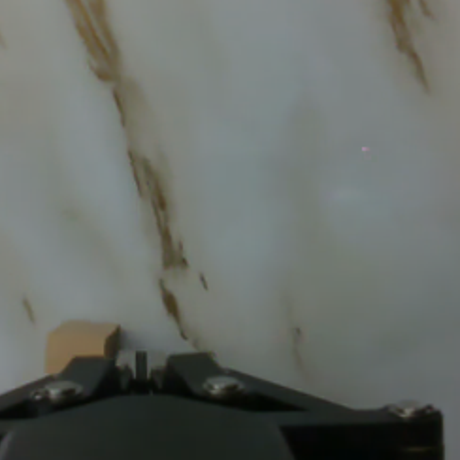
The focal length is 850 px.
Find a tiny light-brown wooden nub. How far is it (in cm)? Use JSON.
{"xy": [82, 338], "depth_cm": 25.6}
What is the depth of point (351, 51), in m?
0.267
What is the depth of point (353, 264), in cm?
26.3
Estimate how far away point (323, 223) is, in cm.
26.6
